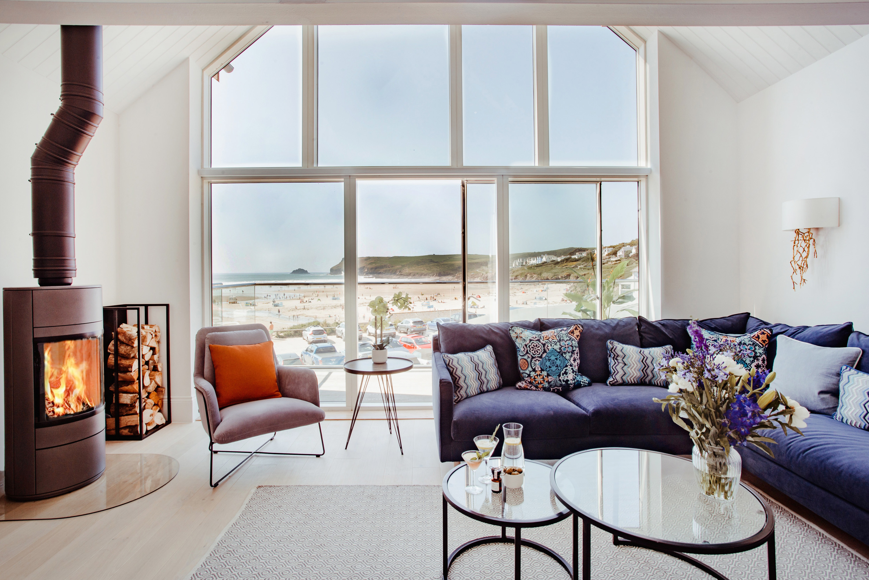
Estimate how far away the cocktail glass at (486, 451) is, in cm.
181.5
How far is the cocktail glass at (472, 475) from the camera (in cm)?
180.7
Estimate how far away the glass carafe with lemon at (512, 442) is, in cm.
179.0
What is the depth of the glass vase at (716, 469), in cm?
157.9
